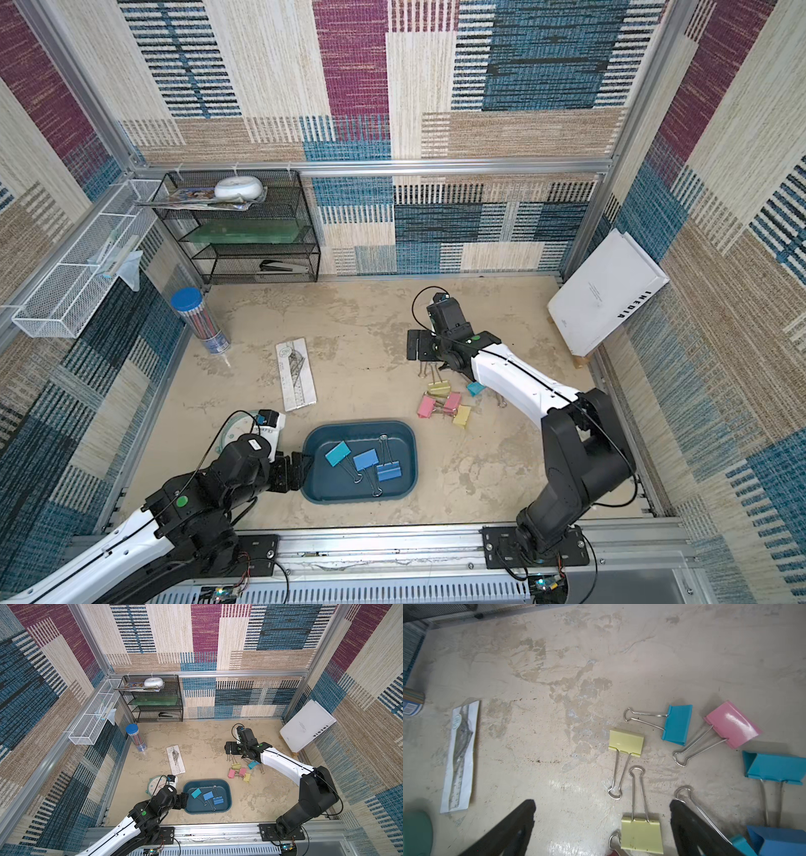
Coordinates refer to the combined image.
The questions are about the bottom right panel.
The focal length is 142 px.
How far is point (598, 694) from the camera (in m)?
0.258
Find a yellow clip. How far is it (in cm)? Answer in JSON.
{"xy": [641, 836], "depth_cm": 18.2}
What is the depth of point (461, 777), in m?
0.286
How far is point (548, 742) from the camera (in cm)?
26.3
